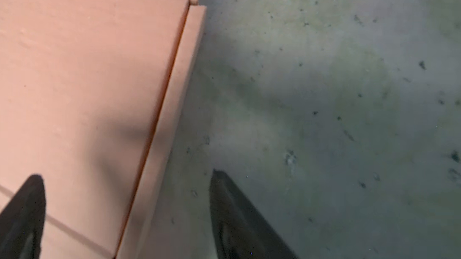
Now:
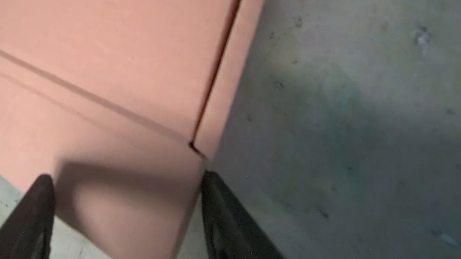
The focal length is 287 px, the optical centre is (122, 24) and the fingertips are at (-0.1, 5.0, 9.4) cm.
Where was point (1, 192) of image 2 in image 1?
out of view
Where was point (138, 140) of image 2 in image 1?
[76, 255]
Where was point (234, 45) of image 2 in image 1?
[144, 183]
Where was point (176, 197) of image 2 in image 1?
out of view
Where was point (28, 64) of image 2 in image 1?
out of view
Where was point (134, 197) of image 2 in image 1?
out of view
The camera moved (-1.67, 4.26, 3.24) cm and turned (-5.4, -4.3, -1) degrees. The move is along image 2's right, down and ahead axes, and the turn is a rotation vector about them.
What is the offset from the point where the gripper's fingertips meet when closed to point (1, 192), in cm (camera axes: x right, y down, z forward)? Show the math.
Match in image 1: out of view, so can't triangulate
Depth ~ 15.8 cm
Right of the camera ~ -6.7 cm
Down from the camera ~ 8.7 cm
From the fingertips = (right, down, depth) - fingertips = (-6.7, 8.7, 15.8) - (-0.1, 5.0, 9.4) = (-6.6, 3.7, 6.4) cm
Between the fingers? no
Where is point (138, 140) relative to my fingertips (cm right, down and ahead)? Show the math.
Match in image 1: (76, 255)
Lens distortion: small, but non-square pixels can throw off triangulation
Depth ~ 8.9 cm
Right of the camera ~ 0.5 cm
Down from the camera ~ 3.4 cm
From the fingertips = (right, down, depth) - fingertips = (0.5, 3.4, 8.9) - (-0.1, 5.0, 9.4) = (0.6, -1.6, -0.5) cm
Between the fingers? maybe
